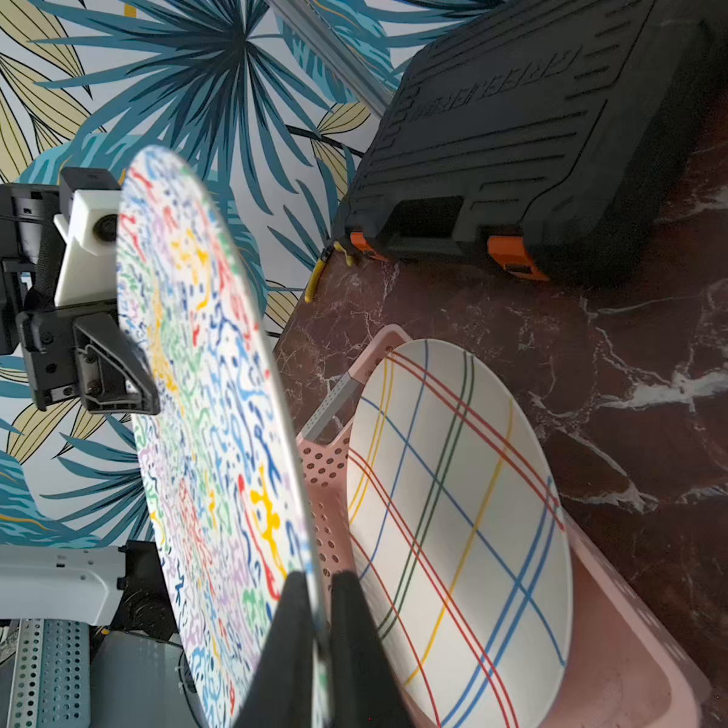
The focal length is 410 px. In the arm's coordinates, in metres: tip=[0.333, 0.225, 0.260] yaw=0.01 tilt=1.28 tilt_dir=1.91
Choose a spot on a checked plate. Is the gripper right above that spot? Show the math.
Checked plate: pixel (460, 505)
Where the gripper would land: (652, 664)
Error right in the image ≈ -0.062 m
Error up in the image ≈ 0.084 m
Image right, in the arm's axes = (cos(yaw), sin(yaw)) = (cos(0.01), sin(0.01)) = (1.000, 0.010)
Image up, in the arm's axes = (-sin(yaw), cos(yaw)) = (-0.010, 1.000)
Move = error right × image right + error up × image up = -0.062 × (1.000, 0.010) + 0.084 × (-0.010, 1.000) = (-0.063, 0.083) m
Goal = tip + move = (0.333, 0.225) + (-0.063, 0.083) = (0.270, 0.308) m
Distance to move = √((-0.063)² + 0.083²) = 0.104 m
Lined up (within 0.02 m)? 0.104 ≥ 0.02, so no
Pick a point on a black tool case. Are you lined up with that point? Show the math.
Black tool case: pixel (535, 125)
Where the gripper would land: (652, 664)
Error right in the image ≈ 0.084 m, ignoring height (the point only appears left of the landing spot because of the viewpoint)
Error up in the image ≈ 0.334 m
Image right, in the arm's axes = (cos(yaw), sin(yaw)) = (cos(0.01), sin(0.01)) = (1.000, 0.010)
Image up, in the arm's axes = (-sin(yaw), cos(yaw)) = (-0.010, 1.000)
Move = error right × image right + error up × image up = 0.084 × (1.000, 0.010) + 0.334 × (-0.010, 1.000) = (0.081, 0.335) m
Goal = tip + move = (0.333, 0.225) + (0.081, 0.335) = (0.414, 0.560) m
Distance to move = √(0.081² + 0.335²) = 0.345 m
Lined up (within 0.02 m)? 0.345 ≥ 0.02, so no
